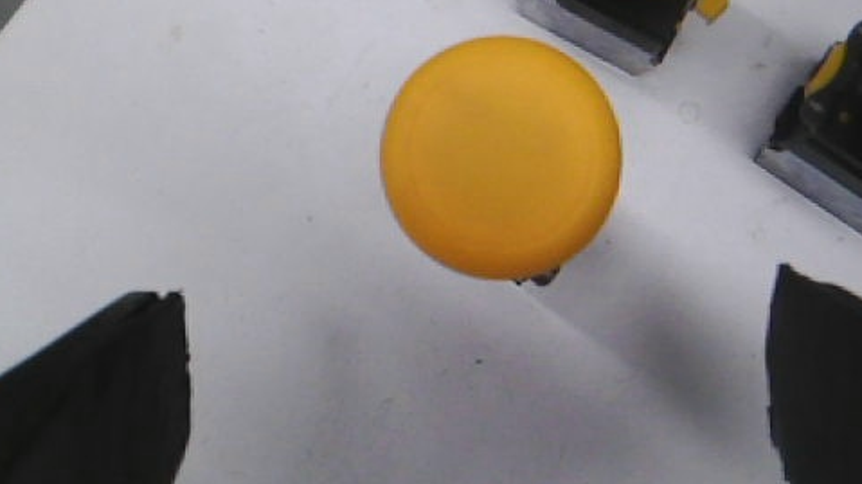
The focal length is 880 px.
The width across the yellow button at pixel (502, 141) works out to 37 millimeters.
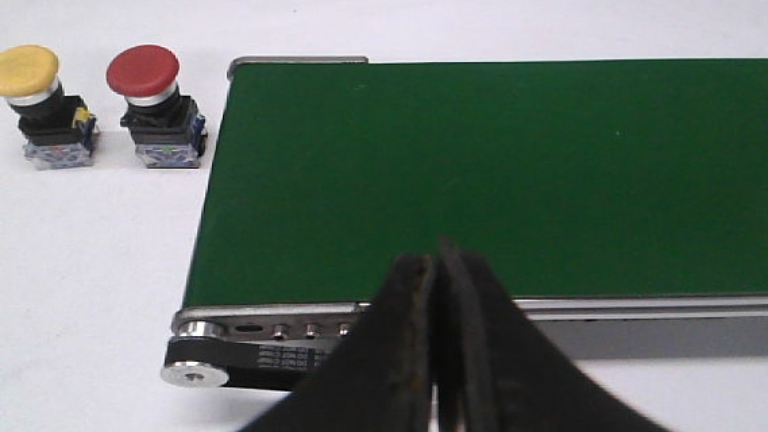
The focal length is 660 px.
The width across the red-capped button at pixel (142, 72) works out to 38 millimeters.
